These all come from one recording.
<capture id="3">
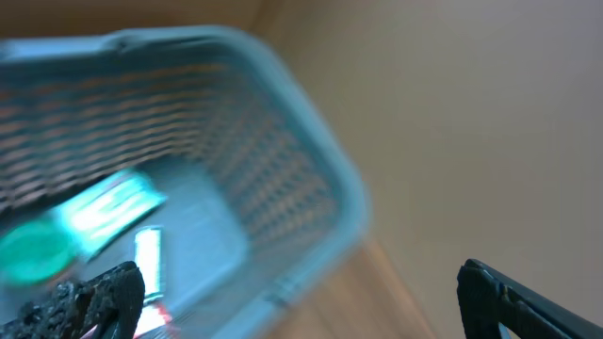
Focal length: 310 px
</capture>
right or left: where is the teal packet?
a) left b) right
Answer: a) left
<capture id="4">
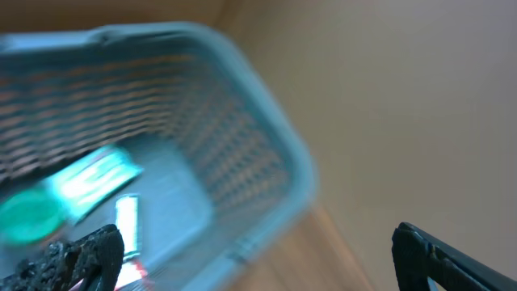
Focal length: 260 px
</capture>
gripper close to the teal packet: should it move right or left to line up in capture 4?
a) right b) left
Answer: b) left
